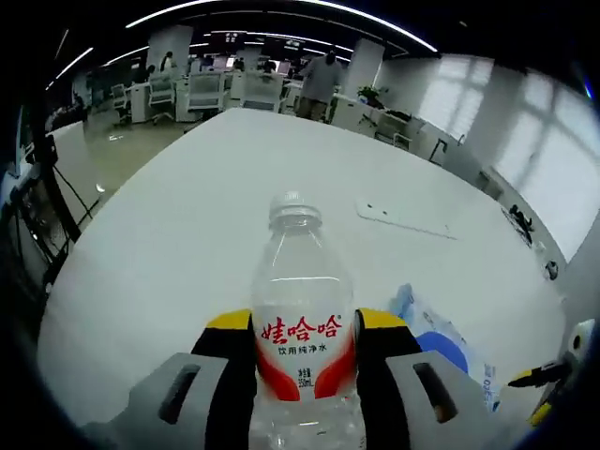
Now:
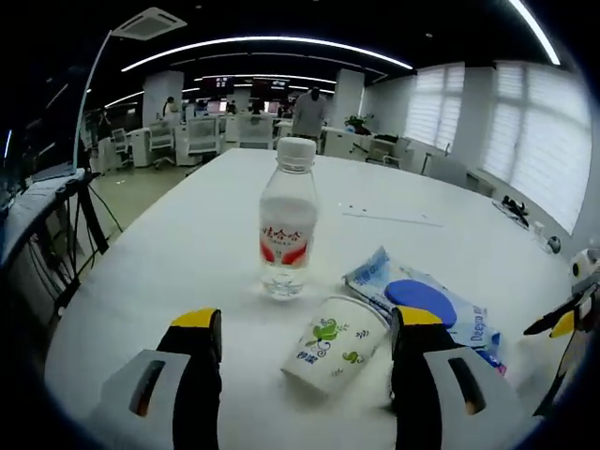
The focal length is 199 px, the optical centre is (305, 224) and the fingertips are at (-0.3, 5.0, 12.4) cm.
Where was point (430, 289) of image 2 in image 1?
[451, 343]
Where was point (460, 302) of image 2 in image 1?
[473, 357]
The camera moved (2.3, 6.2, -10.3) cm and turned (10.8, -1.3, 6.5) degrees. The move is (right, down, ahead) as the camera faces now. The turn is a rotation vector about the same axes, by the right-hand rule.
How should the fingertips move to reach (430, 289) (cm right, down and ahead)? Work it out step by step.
Same point in image 1: (451, 343)
Lens distortion: too large to triangulate
Depth by eye ≈ 23.4 cm
Right of the camera ≈ 18.0 cm
Down from the camera ≈ 9.4 cm
From the fingertips = (right, down, depth) − fingertips = (18.0, 9.4, 23.4) − (-0.3, 5.0, 12.4) = (18.3, 4.4, 11.0) cm
Is that point where the fingertips would close? no
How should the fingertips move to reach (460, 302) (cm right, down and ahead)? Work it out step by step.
Same point in image 1: (473, 357)
Lens distortion: too large to triangulate
Depth by eye ≈ 20.8 cm
Right of the camera ≈ 22.7 cm
Down from the camera ≈ 11.5 cm
From the fingertips = (right, down, depth) − fingertips = (22.7, 11.5, 20.8) − (-0.3, 5.0, 12.4) = (23.0, 6.5, 8.4) cm
Is that point where the fingertips would close? no
